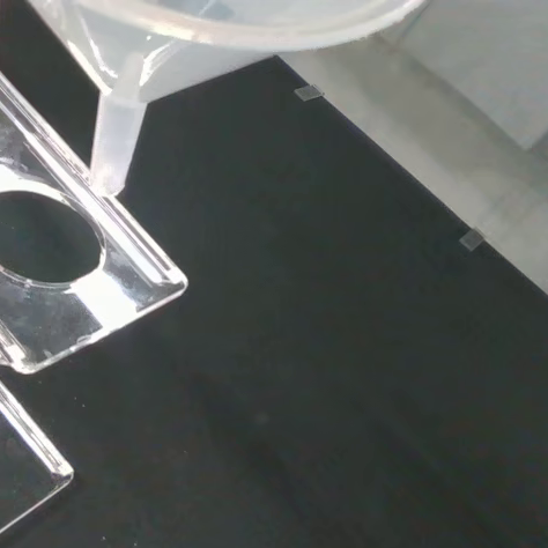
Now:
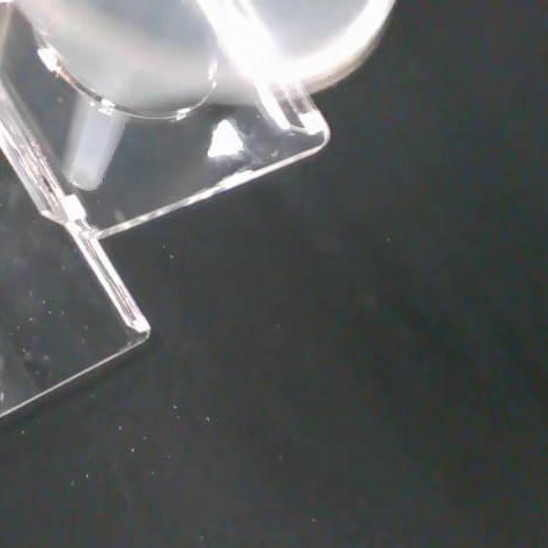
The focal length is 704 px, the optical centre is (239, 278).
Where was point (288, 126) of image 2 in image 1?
[158, 280]
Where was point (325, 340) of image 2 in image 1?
[227, 458]
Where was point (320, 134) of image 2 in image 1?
[181, 283]
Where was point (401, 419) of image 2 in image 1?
[303, 517]
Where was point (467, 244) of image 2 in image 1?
[334, 361]
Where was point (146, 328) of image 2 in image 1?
[70, 471]
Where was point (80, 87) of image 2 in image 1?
[10, 274]
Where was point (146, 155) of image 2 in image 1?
[61, 311]
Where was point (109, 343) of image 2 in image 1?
[37, 491]
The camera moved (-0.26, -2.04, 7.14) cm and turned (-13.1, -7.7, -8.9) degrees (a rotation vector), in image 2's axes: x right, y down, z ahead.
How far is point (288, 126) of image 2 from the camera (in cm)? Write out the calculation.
Same point in image 1: (158, 280)
Lens distortion: small
With the camera's turn undone = (158, 280) rotated by (13.1, 7.7, 8.9) degrees = (266, 112)
Parallax in x = 266 - 288 = -22 px
Pixels from centre = 266 - 239 = 27 px
Depth = (focal length * move right - pixels from centre * move ahead) / parallax = (704 * (-0.26) - 27 * 7.14) / (-22) = (-183.04 - 192.78) / (-22) = -375.82 / (-22) = 17.1 cm
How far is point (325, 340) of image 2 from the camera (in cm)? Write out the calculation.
Same point in image 1: (227, 458)
Lens distortion: small
With the camera's turn undone = (227, 458) rotated by (13.1, 7.7, 8.9) degrees = (306, 297)
Parallax in y = 297 - 340 = -43 px
Pixels from centre = 297 - 278 = 19 px
Depth = (focal length * move down - pixels from centre * move ahead) / parallax = (704 * (-2.04) - 19 * 7.14) / (-43) = (-1436.16 - 135.66) / (-43) = -1571.82 / (-43) = 36.6 cm
